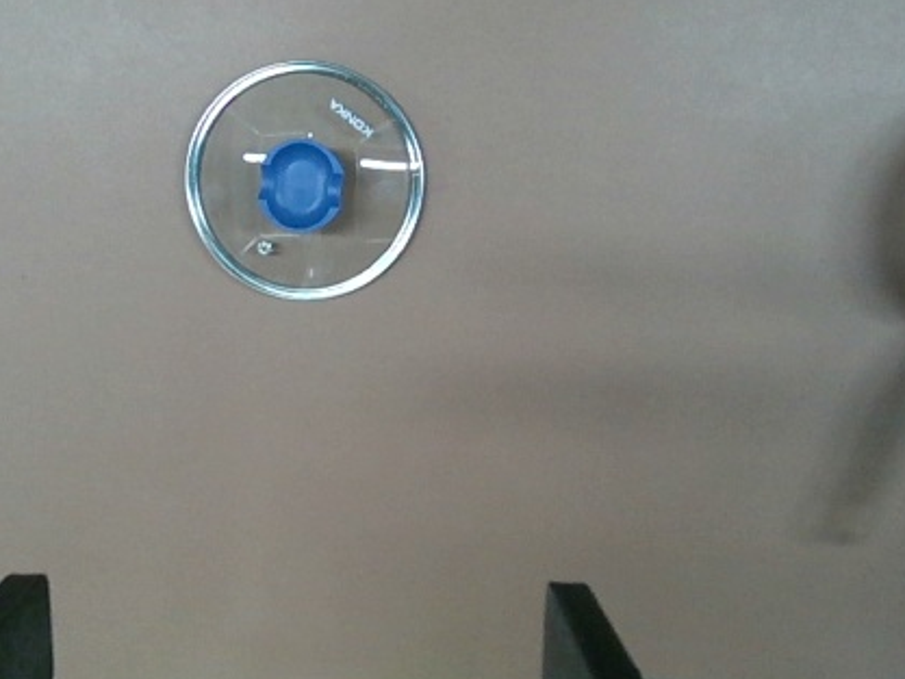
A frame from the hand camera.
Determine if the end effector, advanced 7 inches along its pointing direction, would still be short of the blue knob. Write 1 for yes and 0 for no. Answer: 1
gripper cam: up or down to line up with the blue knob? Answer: Camera frame says up.
